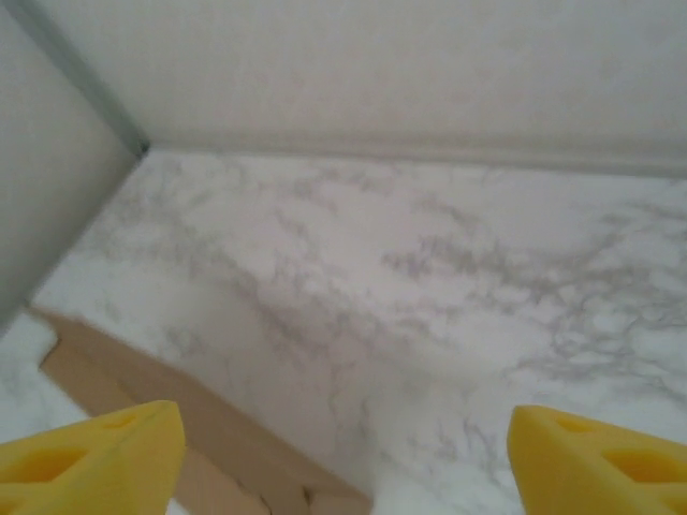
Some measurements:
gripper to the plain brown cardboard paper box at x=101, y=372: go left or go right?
left

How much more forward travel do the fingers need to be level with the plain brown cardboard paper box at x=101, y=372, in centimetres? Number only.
18.8

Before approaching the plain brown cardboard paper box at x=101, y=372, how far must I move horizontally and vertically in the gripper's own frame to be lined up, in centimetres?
19.0 to the left and 14.3 down

